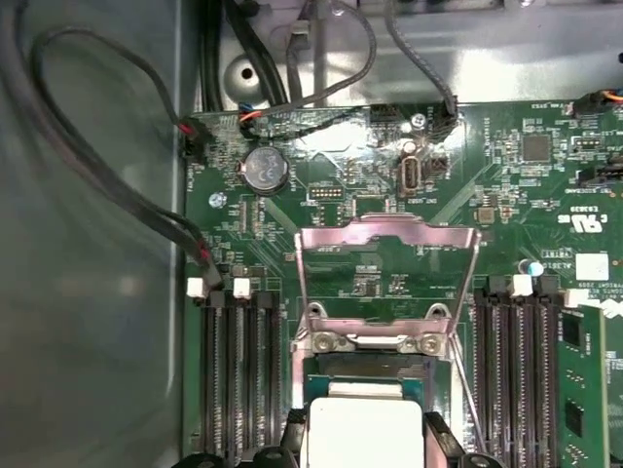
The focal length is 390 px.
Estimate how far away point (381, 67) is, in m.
0.195
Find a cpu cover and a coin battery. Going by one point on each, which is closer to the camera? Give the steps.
Cpu cover: pixel (388, 227), depth: about 12.8 cm
Coin battery: pixel (265, 169), depth: about 17.8 cm
Comparison: 12.8 < 17.8
Answer: cpu cover
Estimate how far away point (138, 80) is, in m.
0.150
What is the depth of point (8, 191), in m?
0.092
